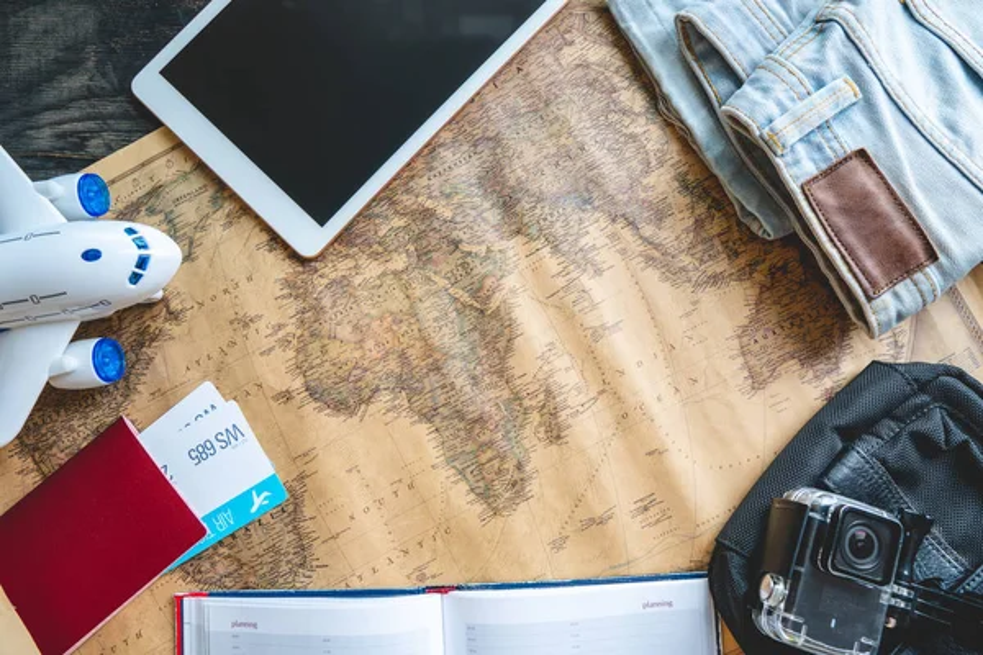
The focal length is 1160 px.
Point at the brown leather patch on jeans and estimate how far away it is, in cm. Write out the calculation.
Location: (869, 223)
Opposite edges: (831, 166), (906, 277)
Size in pixels = √((906 − 831)² + (277 − 166)²) = 134 px
True size ≈ 7.8 cm
Distance = focal length × true size ÷ size in pixels = 1160 × 7.8 ÷ 134 = 67.5 cm
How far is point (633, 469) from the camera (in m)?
0.70
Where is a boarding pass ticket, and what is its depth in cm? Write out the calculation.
Location: (213, 464)
Opposite edges: (181, 402), (246, 524)
Size in pixels = √((246 − 181)² + (524 − 402)²) = 138 px
True size ≈ 8.5 cm
Distance = focal length × true size ÷ size in pixels = 1160 × 8.5 ÷ 138 = 71.4 cm
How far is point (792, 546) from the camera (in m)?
0.64
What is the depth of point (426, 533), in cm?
70.2
